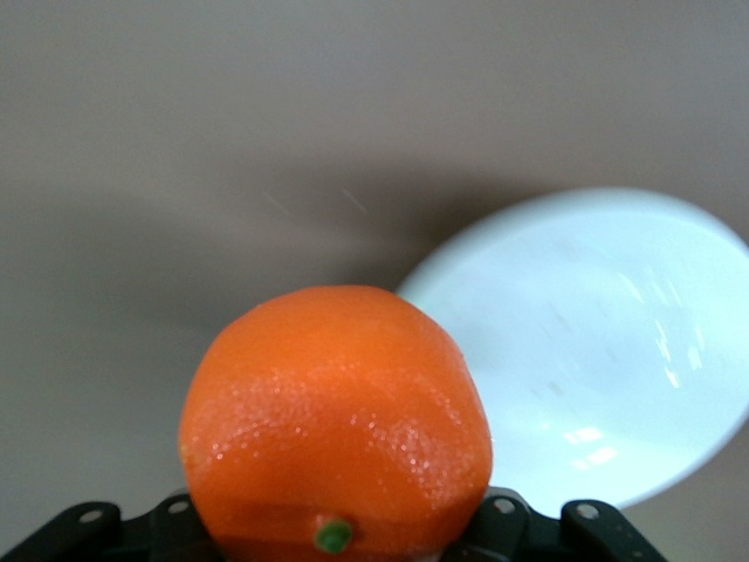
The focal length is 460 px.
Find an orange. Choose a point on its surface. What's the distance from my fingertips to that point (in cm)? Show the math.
Where the fingertips would meet: pixel (349, 457), depth ≈ 16.4 cm
Orange: pixel (334, 430), depth ≈ 9.2 cm
Forward = object depth - fingertip depth = 9.2 - 16.4 = -7.2 cm
Right of the fingertips ≈ 0.1 cm
Down from the fingertips ≈ -3.3 cm
Straight-line distance = √(forward² + right² + down²) = √((-7.2)² + 0.1² + (-3.3)²) = 7.9 cm
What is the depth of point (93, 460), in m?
0.32
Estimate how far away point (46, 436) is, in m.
0.31
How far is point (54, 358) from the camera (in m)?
0.28
